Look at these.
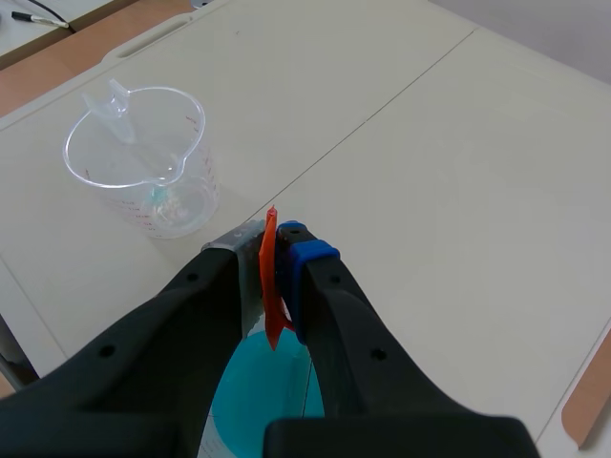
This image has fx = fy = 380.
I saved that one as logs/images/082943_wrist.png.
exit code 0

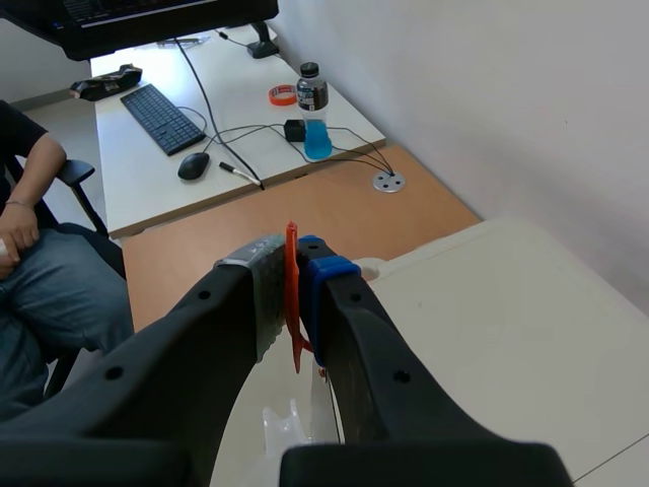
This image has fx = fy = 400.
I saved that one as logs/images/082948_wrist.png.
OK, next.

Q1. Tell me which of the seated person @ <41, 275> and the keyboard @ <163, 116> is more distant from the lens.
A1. keyboard

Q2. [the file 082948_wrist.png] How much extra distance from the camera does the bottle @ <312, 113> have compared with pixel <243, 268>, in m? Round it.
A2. 0.81

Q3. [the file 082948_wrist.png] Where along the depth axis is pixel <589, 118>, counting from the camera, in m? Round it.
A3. 0.53

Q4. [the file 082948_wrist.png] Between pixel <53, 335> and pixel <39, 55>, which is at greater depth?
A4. pixel <39, 55>

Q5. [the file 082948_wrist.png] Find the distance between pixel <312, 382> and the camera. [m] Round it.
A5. 0.39

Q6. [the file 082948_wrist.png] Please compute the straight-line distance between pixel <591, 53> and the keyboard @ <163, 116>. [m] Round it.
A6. 1.06

